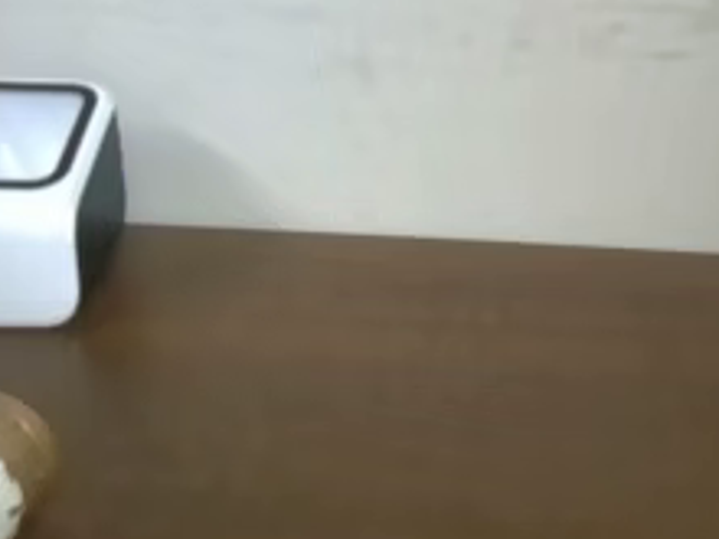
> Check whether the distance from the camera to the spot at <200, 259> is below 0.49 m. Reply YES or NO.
NO
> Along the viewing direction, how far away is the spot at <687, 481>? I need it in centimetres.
40.7 cm
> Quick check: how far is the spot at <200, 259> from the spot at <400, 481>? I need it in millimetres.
243 mm
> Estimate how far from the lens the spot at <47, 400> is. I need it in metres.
0.479 m
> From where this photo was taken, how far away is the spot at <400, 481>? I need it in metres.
0.415 m
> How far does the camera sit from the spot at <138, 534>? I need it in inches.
15.4 in
